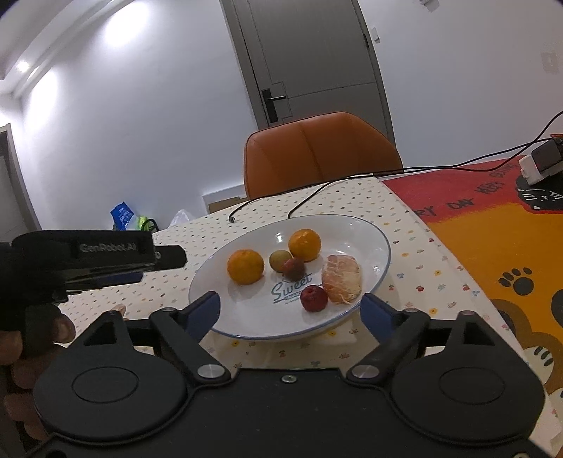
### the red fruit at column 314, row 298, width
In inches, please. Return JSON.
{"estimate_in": 1.0}

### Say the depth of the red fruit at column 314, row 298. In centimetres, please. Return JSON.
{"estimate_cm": 22.3}

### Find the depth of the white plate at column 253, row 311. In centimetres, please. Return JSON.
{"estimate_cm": 24.9}

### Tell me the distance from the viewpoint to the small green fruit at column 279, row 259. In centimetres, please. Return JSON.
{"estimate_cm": 28.8}

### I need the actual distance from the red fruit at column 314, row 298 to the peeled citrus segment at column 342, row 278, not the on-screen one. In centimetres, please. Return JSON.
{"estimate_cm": 3.3}

